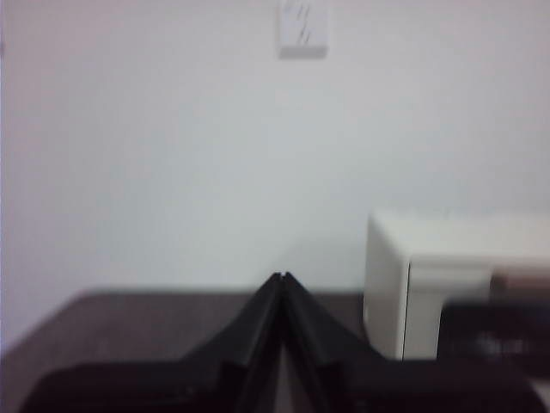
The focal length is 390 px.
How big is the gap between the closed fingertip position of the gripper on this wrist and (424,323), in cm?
30.3

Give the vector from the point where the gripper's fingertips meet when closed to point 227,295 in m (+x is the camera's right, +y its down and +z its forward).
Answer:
(-0.105, 0.140, 0.624)

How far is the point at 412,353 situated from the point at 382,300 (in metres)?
0.06

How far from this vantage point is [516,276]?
35.0 centimetres

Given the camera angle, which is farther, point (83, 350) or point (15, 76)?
point (15, 76)

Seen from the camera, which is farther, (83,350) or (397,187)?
(397,187)

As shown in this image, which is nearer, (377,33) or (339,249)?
(377,33)

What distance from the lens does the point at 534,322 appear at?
37.7cm

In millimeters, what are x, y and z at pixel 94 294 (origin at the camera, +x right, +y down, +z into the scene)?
(-353, 166, 743)

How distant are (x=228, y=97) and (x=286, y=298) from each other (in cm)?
64.0

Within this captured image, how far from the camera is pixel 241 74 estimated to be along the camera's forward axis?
695 mm

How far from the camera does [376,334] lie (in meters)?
0.46

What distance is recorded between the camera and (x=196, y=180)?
72.7 centimetres

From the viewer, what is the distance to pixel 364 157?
721 mm

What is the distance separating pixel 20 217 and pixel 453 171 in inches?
32.05

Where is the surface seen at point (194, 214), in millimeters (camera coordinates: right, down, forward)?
(-165, 14, 739)

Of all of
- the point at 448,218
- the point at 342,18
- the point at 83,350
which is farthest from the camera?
the point at 342,18

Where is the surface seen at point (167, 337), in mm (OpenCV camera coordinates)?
(-176, 201, 603)

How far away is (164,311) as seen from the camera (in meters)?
0.68

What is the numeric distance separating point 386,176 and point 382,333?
0.37m

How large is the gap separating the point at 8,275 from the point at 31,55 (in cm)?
41.4

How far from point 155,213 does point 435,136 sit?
1.765 feet

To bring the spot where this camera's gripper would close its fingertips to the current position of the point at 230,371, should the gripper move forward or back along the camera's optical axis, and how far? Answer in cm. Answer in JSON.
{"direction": "back", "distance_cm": 6.1}

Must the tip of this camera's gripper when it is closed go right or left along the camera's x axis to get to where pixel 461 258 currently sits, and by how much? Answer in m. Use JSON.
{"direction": "right", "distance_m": 0.164}

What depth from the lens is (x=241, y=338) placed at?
0.287 feet

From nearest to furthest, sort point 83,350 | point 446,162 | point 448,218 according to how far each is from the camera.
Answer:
point 448,218 < point 83,350 < point 446,162

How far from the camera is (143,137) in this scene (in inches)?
28.08
